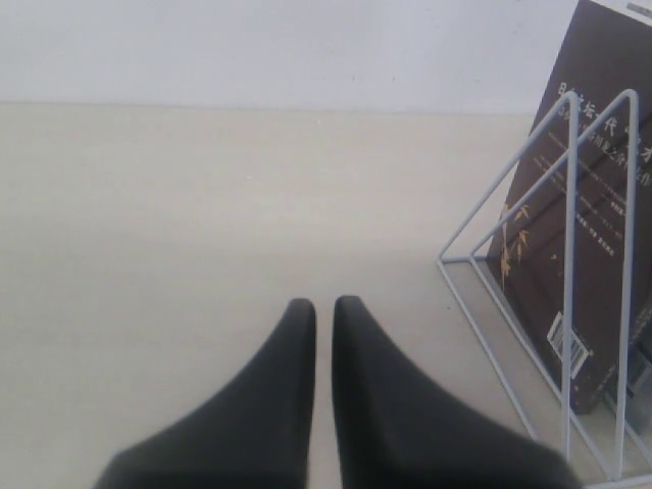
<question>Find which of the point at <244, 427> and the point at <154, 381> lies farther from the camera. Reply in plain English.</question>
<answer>That's the point at <154, 381>.</answer>
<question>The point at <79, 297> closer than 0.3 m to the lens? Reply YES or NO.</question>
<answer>NO</answer>
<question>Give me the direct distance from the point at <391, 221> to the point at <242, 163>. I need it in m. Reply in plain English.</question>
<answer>The distance is about 0.182 m.</answer>
